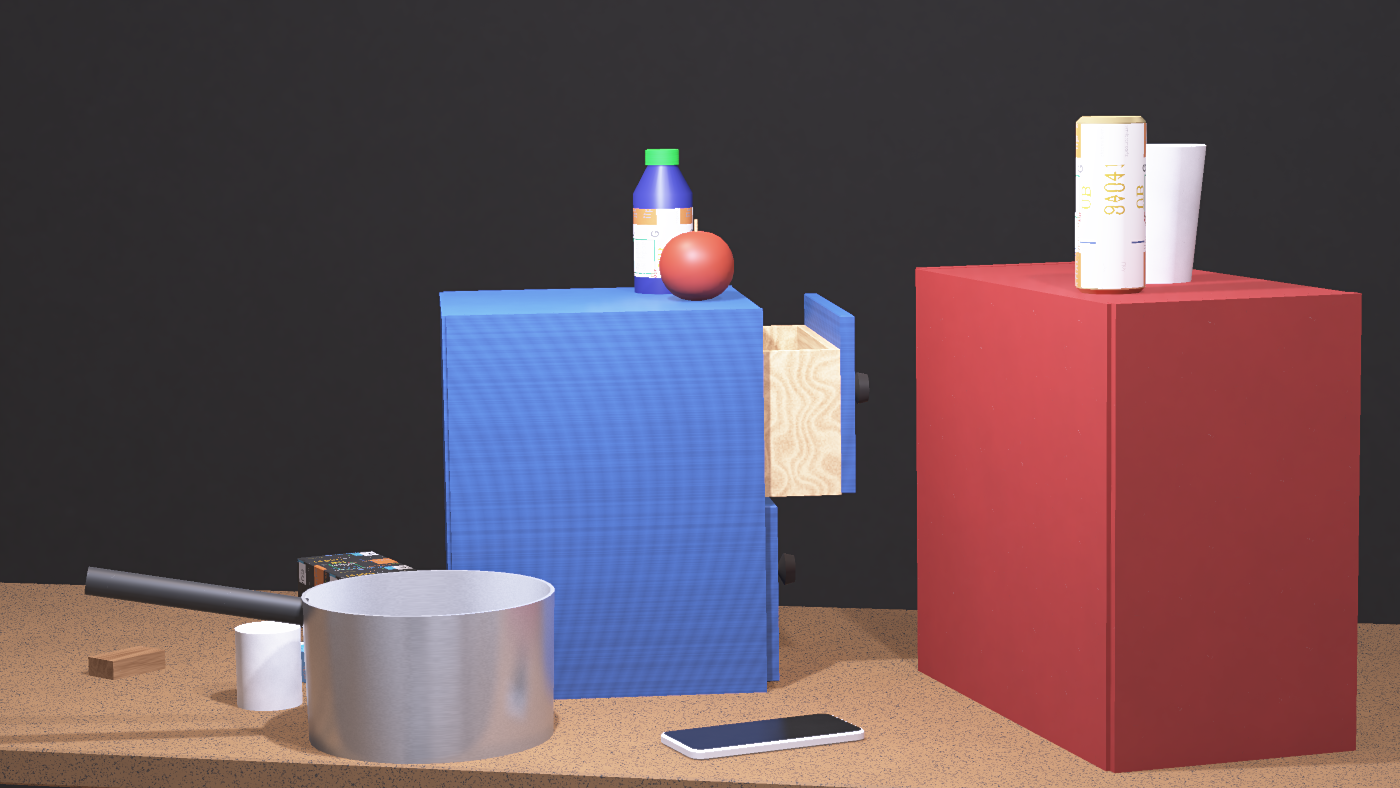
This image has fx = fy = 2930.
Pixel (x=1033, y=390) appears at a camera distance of 2.3 m.
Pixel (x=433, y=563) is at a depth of 5.2 m.
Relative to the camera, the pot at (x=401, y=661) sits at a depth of 2.2 m.
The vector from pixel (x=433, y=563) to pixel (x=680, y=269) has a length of 2.7 m.
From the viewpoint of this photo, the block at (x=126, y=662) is 2.6 m away.
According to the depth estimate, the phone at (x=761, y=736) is 2.3 m from the camera.
